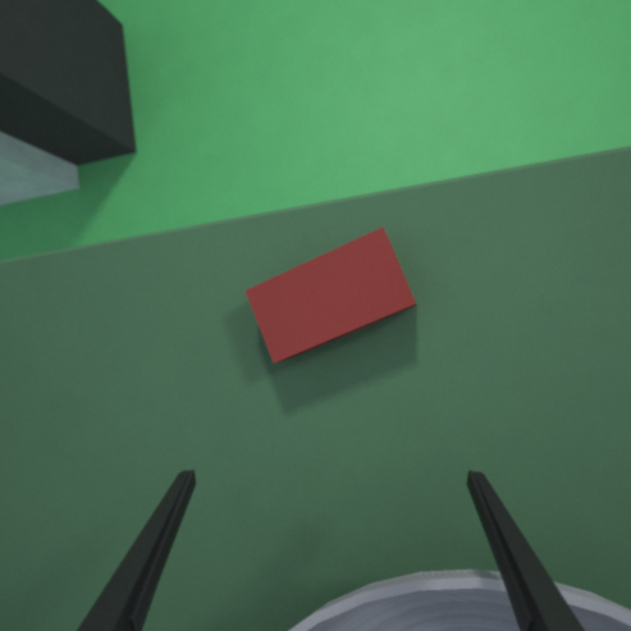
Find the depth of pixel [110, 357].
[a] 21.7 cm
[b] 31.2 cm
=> a
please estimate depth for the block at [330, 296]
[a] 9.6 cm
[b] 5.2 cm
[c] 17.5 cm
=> c
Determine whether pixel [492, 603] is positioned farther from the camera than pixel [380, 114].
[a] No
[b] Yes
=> a
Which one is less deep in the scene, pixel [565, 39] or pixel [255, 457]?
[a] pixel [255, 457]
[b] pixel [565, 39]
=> a
